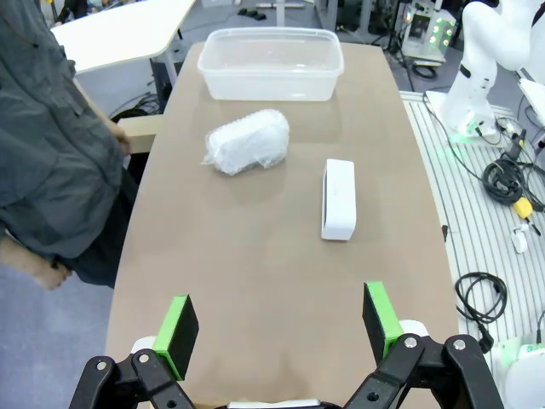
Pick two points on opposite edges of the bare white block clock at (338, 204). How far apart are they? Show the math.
True size ≈ 14.1 cm
Edge pixels: (338, 159), (338, 240)
Apparent size = 240 − 159 = 81 px
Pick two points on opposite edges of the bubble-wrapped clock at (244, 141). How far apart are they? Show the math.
True size ≈ 9.1 cm
Edge pixels: (237, 119), (252, 165)
Apparent size = √((252 − 237)² + (165 − 119)²) = 48 px
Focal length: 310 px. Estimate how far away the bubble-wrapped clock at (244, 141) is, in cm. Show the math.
Depth = focal length × true size / apparent size = 310 × 9.1 / 48 = 58.8 cm
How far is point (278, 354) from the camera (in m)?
0.434
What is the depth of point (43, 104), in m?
0.436
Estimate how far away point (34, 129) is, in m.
0.422
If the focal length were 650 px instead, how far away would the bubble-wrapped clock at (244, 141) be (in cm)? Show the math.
Depth = focal length × true size / apparent size = 650 × 9.1 / 48 = 123.2 cm
